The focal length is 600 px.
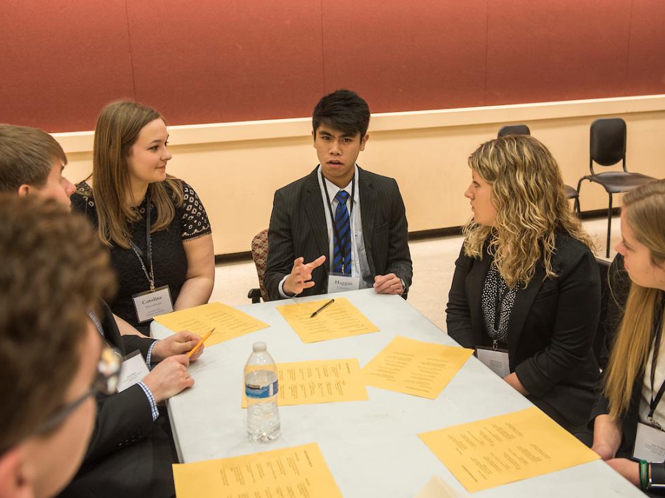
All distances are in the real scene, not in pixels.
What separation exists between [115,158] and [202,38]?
2.78 metres

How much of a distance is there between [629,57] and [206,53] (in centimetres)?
441

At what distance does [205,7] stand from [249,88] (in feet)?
2.42

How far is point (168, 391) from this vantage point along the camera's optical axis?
172 centimetres

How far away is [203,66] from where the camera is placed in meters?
5.11

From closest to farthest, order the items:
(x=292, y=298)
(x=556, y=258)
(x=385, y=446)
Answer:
1. (x=385, y=446)
2. (x=556, y=258)
3. (x=292, y=298)

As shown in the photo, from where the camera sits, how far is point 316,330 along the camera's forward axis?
211 centimetres

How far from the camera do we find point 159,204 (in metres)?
2.77

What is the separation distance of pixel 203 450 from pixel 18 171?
3.69 feet

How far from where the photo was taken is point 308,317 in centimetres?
224

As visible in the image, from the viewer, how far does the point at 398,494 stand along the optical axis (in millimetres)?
1242

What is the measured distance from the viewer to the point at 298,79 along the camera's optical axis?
17.5 ft

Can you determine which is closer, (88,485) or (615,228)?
(88,485)

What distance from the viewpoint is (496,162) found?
214cm

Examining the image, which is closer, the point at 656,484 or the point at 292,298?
the point at 656,484

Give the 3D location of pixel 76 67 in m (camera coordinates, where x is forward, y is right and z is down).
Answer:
(4.86, -2.06, -1.46)

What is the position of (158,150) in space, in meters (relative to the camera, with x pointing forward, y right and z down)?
(2.72, -0.79, -0.45)

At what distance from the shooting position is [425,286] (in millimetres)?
4825

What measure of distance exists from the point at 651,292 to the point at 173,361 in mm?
1410

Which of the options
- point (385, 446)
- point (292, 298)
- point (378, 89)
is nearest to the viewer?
point (385, 446)

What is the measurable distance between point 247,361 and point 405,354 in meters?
0.53

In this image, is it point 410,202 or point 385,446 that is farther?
point 410,202

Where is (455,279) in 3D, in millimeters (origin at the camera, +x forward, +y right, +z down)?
(2448, 507, 126)
